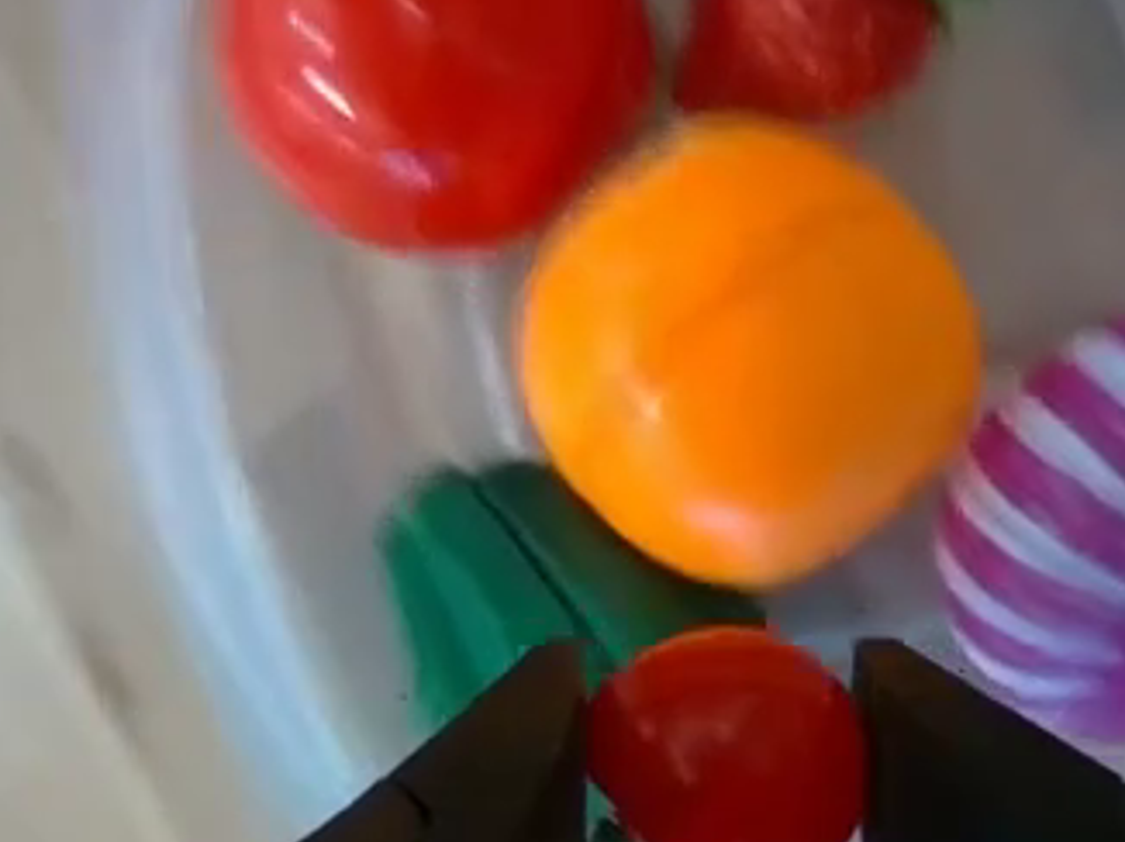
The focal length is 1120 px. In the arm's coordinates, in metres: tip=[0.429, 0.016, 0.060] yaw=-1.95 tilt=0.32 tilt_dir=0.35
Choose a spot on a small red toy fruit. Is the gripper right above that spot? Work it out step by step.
Small red toy fruit: at (726, 778)
Going straight down, the gripper lands at: (739, 698)
Offset right in the picture ≈ 0.001 m
Offset up in the picture ≈ -0.001 m
Picture right, in the arm's axes = (cos(yaw), sin(yaw)) = (cos(-1.95), sin(-1.95)) = (-0.370, -0.929)
Picture up, in the arm's axes = (-sin(yaw), cos(yaw)) = (0.929, -0.370)
Move = offset right * picture right + offset up * picture up = 0.001 * (-0.370, -0.929) + (-0.001) * (0.929, -0.370) = (-0.001, -0.001) m
New position = tip + move = (0.429, 0.016) + (-0.001, -0.001) = (0.428, 0.015) m
Distance to move = sqrt((-0.001)^2 + (-0.001)^2) = 0.001 m
Lined up (within 0.02 m)? 0.001 < 0.02, so yes
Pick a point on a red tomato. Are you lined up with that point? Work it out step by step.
Red tomato: at (429, 46)
Going straight down, the gripper lands at: (739, 698)
Offset right in the picture ≈ -0.039 m
Offset up in the picture ≈ 0.070 m
Picture right, in the arm's axes = (cos(yaw), sin(yaw)) = (cos(-1.95), sin(-1.95)) = (-0.370, -0.929)
Picture up, in the arm's axes = (-sin(yaw), cos(yaw)) = (0.929, -0.370)
Move = offset right * picture right + offset up * picture up = -0.039 * (-0.370, -0.929) + 0.070 * (0.929, -0.370) = (0.079, 0.010) m
New position = tip + move = (0.429, 0.016) + (0.079, 0.010) = (0.508, 0.026) m
Distance to move = sqrt(0.079^2 + 0.010^2) = 0.080 m
Lined up (within 0.02 m)? 0.080 >= 0.02, so no
